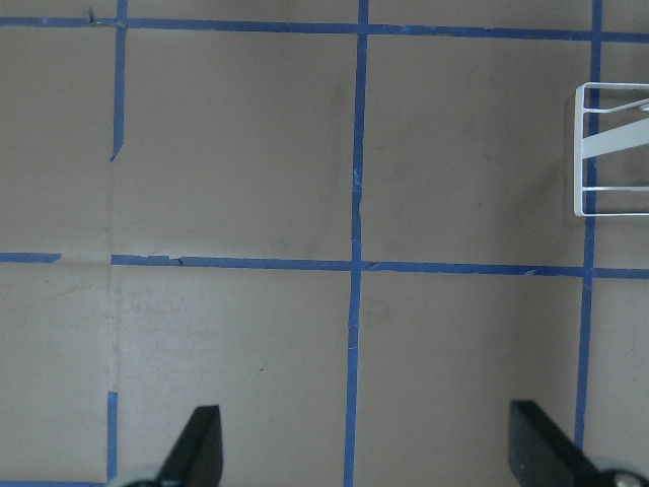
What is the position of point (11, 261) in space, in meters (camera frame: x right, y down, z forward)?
(-0.321, 0.018, 0.479)

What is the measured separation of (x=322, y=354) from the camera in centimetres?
48.3

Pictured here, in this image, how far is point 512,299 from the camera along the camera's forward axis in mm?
481

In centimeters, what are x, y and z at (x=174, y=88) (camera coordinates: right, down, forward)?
(-15.2, -15.6, 47.4)

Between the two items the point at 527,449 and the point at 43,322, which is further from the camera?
the point at 43,322

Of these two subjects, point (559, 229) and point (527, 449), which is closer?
point (527, 449)

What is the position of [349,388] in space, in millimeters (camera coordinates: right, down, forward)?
(23, 148, 484)

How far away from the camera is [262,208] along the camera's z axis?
478 mm

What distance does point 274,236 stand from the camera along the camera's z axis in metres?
0.48

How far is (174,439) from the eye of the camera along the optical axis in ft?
1.60

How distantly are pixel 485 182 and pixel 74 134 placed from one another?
1.370 feet

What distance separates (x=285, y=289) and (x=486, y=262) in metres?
0.21

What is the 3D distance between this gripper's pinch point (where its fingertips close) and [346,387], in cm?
33.6

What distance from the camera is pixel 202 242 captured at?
1.572 ft

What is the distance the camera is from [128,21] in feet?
1.55

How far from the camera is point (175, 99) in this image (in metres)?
0.47

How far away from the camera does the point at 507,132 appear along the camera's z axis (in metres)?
0.47

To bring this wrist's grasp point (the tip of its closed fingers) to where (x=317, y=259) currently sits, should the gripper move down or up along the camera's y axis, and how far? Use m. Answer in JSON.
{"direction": "up", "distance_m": 0.042}

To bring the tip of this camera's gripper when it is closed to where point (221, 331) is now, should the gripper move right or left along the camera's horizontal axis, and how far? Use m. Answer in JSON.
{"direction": "left", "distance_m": 0.119}

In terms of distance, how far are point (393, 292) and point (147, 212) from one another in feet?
0.86

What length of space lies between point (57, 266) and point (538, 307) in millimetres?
493

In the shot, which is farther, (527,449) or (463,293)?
(463,293)

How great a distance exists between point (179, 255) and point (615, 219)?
443 mm

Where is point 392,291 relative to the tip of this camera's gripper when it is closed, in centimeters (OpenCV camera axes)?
(5.6, -0.9, 32.1)

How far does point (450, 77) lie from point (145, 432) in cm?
47.7
